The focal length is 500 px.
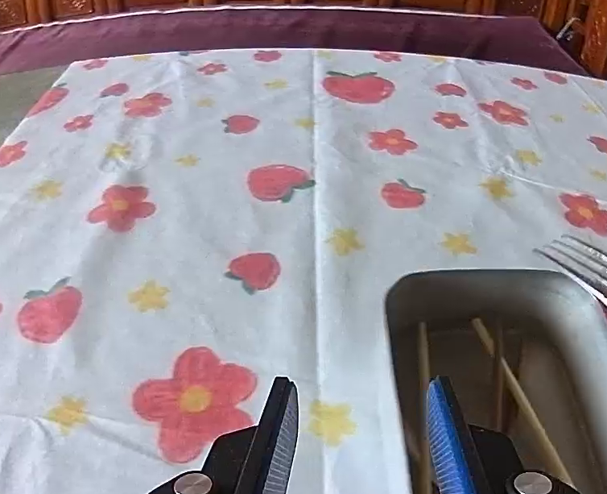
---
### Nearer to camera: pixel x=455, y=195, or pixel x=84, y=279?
pixel x=84, y=279

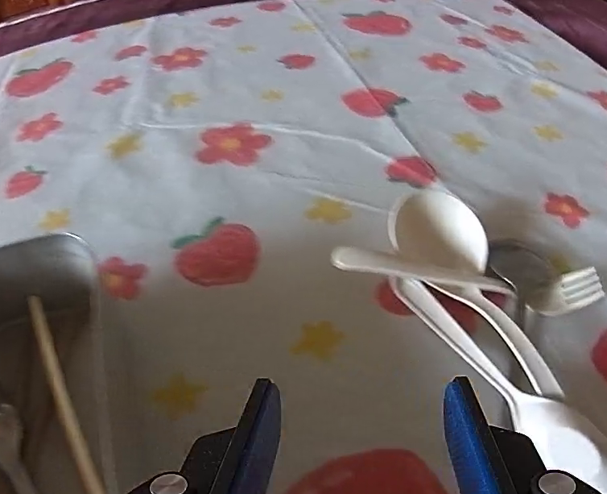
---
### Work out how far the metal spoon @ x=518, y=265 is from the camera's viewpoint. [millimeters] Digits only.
265

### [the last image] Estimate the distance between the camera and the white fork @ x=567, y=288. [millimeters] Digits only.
252

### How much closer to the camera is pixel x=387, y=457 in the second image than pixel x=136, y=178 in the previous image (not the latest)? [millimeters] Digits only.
203

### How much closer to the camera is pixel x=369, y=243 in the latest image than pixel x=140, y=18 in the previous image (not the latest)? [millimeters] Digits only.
768

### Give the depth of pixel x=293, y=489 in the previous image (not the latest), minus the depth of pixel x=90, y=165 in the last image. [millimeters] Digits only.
-121

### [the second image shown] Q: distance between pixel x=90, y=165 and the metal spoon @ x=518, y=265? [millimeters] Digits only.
299

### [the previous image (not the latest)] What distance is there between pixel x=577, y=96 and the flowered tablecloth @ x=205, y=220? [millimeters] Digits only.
493

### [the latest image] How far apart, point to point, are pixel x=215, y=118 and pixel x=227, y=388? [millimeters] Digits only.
230

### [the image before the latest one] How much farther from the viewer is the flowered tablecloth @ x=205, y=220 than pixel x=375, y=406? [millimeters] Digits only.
108

